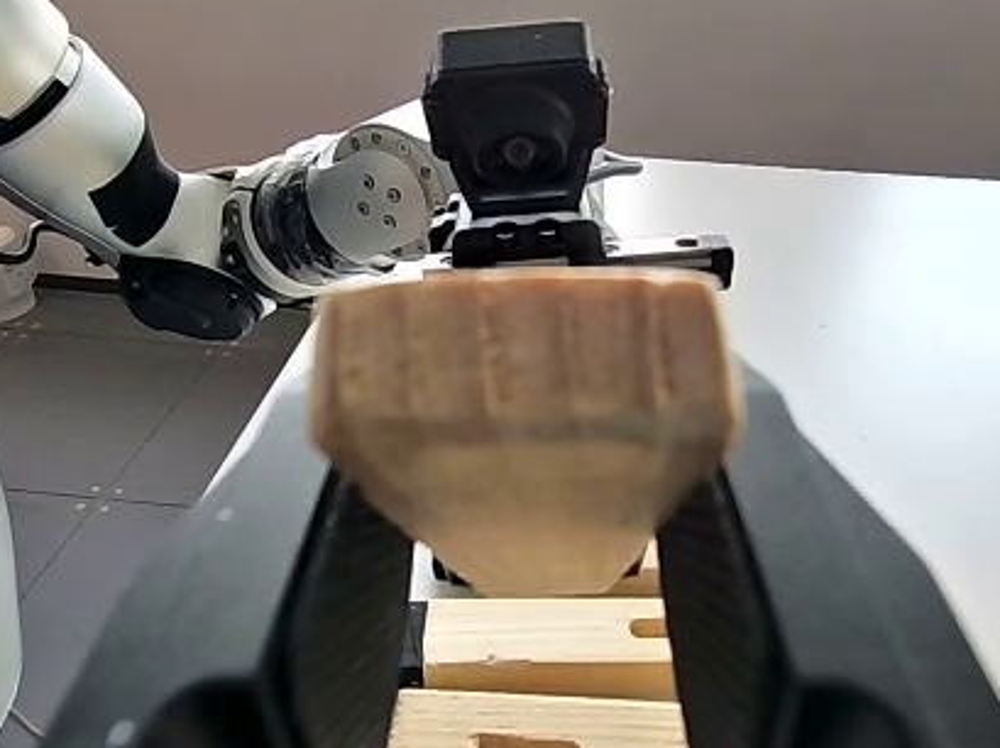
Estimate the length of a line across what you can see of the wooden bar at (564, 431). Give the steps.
True size ≈ 3.6 cm
Edges: (314, 431), (734, 431)
Apparent size = 734 - 314 = 420 px
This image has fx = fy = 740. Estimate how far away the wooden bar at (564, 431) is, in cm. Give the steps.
Distance from the camera = focal length · true size / apparent size = 740 · 3.6 / 420 = 6.3 cm
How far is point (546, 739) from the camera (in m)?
0.270
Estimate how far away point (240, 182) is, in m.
0.389
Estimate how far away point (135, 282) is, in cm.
38.4
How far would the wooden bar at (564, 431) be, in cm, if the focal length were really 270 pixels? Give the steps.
Distance from the camera = focal length · true size / apparent size = 270 · 3.6 / 420 = 2.3 cm
